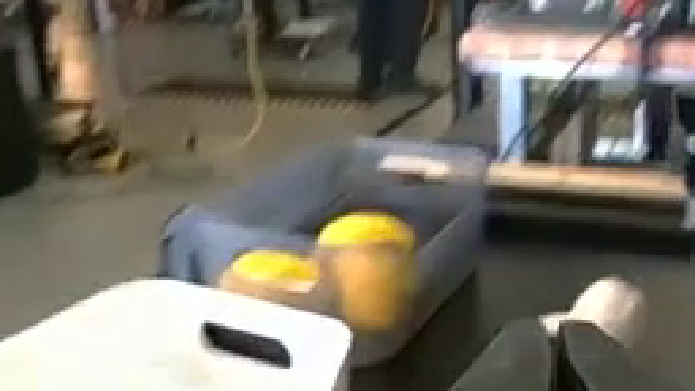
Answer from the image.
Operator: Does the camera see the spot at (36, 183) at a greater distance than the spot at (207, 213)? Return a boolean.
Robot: True
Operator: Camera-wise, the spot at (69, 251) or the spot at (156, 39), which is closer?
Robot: The spot at (69, 251).
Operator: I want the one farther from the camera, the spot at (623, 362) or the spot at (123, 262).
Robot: The spot at (123, 262).
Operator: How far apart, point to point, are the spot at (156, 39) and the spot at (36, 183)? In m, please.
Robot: Roughly 1.56 meters.
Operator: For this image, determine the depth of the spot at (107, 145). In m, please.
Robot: Roughly 3.93 meters.
